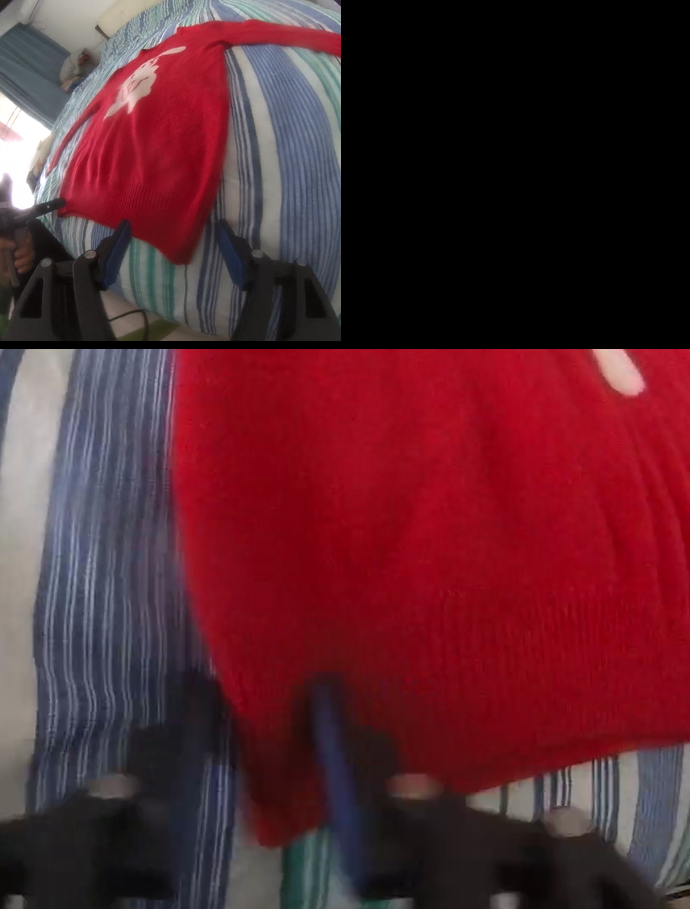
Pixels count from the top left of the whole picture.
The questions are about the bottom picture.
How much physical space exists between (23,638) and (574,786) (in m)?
0.161

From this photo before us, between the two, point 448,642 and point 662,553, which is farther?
point 662,553

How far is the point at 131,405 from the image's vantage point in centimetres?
11.6

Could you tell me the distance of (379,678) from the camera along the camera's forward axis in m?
0.124

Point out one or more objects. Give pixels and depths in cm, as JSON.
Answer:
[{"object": "red sweater", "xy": [433, 471], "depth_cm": 14.1}]

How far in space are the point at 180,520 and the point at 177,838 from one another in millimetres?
74

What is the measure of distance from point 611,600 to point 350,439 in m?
0.104

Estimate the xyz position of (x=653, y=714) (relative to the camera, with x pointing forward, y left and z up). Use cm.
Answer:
(16.8, -11.6, -3.5)

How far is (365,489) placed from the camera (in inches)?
5.16

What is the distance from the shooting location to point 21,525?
0.099 meters

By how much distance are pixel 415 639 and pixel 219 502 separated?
0.192 ft

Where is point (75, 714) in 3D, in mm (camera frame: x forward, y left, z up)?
(98, 56, -20)

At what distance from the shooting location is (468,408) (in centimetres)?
15.5

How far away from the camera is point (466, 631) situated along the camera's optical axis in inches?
5.34

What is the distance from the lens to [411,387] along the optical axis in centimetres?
14.8

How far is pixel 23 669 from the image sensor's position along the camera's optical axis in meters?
0.094

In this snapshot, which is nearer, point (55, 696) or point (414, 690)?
point (55, 696)
